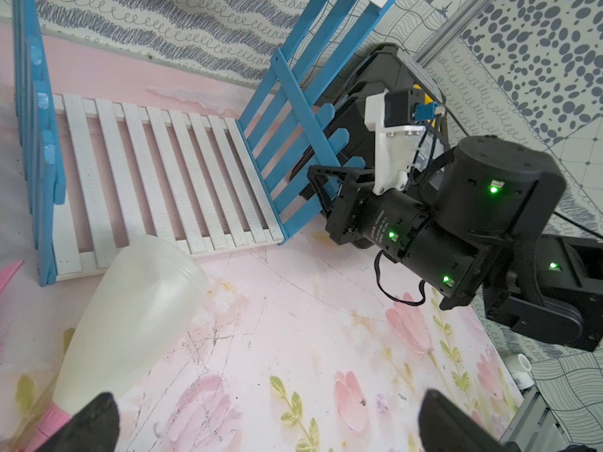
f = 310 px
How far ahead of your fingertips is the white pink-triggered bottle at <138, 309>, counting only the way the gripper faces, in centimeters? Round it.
Roughly 13cm

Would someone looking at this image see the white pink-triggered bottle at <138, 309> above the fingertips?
Yes

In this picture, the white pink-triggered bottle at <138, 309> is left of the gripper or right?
Left

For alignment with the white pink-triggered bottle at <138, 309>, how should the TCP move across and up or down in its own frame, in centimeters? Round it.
Left 10cm / down 7cm

